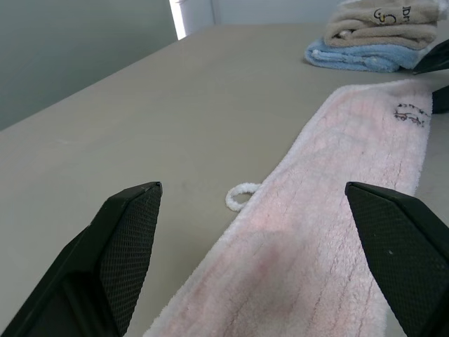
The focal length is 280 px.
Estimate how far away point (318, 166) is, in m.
0.248
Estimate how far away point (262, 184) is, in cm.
24.0
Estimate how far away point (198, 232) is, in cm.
21.1
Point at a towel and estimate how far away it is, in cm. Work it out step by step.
Location: (376, 57)
Endpoints: (366, 70), (367, 46)
Size in the image = √((367 - 366)² + (70 - 46)²) = 24 px
Physical size ≈ 3.3 cm
Distance = focal length × physical size / size in the image = 280 × 3.3 / 24 = 38.5 cm
